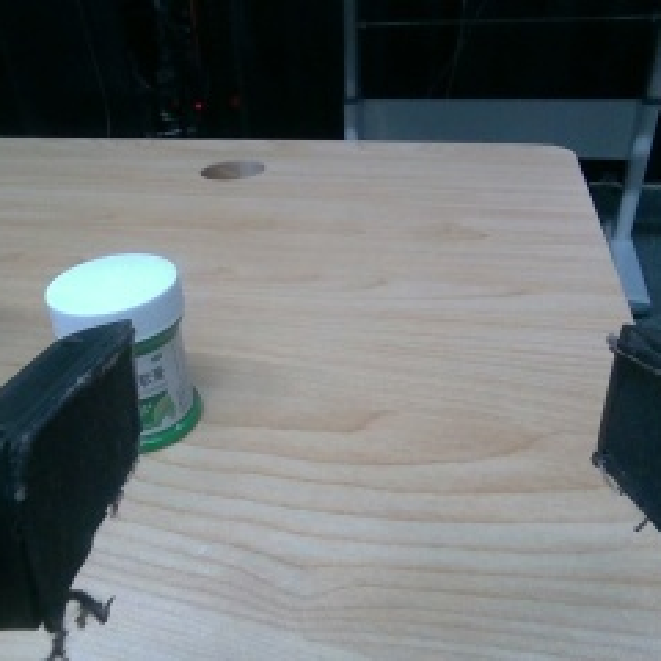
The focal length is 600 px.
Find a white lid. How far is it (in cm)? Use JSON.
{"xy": [119, 287], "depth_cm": 18.3}
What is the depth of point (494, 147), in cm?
47.8
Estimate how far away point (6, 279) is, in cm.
31.6
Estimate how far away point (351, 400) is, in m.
0.215
